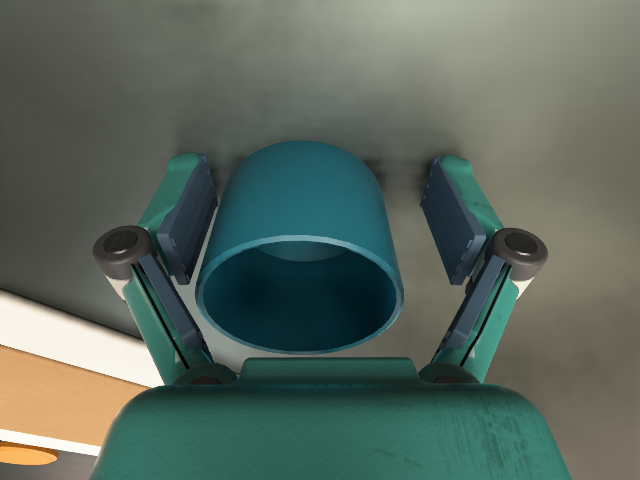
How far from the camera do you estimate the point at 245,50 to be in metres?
0.10

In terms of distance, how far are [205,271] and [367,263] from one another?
0.07 m

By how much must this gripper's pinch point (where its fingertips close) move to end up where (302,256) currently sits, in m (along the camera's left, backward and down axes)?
(0.009, -0.033, 0.029)

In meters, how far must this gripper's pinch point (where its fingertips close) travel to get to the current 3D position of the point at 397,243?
0.05

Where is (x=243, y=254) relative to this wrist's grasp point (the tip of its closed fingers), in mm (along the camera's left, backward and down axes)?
(34, -17, 27)

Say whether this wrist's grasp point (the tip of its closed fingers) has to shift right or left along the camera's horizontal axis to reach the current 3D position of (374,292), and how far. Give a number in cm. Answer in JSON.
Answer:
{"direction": "right", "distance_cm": 2.1}

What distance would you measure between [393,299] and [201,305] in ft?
0.21

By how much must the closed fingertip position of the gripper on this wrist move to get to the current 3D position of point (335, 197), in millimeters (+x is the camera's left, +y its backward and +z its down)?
(-4, 31, 8)

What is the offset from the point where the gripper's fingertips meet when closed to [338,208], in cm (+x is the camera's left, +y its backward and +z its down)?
(-0.5, 3.4, 1.2)

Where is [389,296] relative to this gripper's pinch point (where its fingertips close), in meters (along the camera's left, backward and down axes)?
(-0.025, 0.013, 0.041)

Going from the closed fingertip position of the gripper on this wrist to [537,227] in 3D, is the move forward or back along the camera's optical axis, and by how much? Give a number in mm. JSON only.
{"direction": "forward", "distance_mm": 24}

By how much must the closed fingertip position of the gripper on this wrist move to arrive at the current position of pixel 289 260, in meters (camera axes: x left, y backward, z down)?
(0.015, -0.034, 0.031)

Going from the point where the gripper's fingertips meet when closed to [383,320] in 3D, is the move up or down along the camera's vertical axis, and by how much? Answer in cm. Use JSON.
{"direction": "down", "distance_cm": 5.0}

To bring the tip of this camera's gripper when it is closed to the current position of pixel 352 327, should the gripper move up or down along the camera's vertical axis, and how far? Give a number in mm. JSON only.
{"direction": "down", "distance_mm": 56}

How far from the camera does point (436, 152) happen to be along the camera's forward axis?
0.426 ft

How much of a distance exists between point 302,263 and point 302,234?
8.0 centimetres

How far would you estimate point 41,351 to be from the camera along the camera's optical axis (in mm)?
222

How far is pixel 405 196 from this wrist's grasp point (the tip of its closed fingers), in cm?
3.7

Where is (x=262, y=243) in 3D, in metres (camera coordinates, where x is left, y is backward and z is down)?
(0.015, -0.091, 0.001)

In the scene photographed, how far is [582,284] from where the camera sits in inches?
7.52
